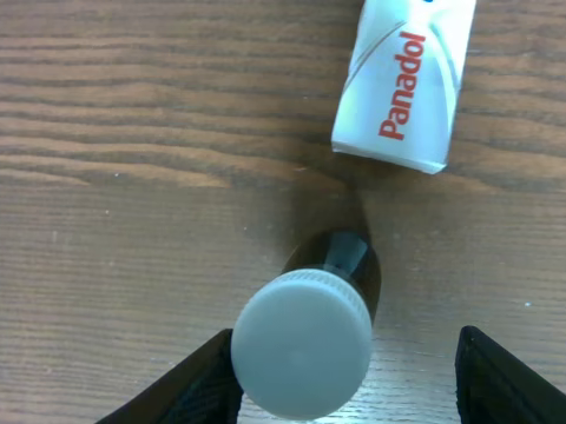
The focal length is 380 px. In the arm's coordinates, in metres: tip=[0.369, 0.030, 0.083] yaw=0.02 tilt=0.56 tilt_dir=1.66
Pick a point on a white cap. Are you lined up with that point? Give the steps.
White cap: pixel (303, 329)
Spot straight below the gripper: (337, 348)
Gap right in the picture ≈ -0.006 m
Gap up in the picture ≈ 0.008 m
Picture right, in the arm's axes = (cos(yaw), sin(yaw)) = (cos(0.02), sin(0.02)) = (1.000, 0.020)
Picture up, in the arm's axes = (-sin(yaw), cos(yaw)) = (-0.020, 1.000)
Move = gap right × picture right + gap up × picture up = -0.006 × (1.000, 0.020) + 0.008 × (-0.020, 1.000) = (-0.006, 0.008) m
Target = tip + move = (0.369, 0.030) + (-0.006, 0.008) = (0.363, 0.038) m
Distance to move = √((-0.006)² + 0.008²) = 0.010 m
Lined up (within 0.02 m)? 0.010 < 0.02, so yes
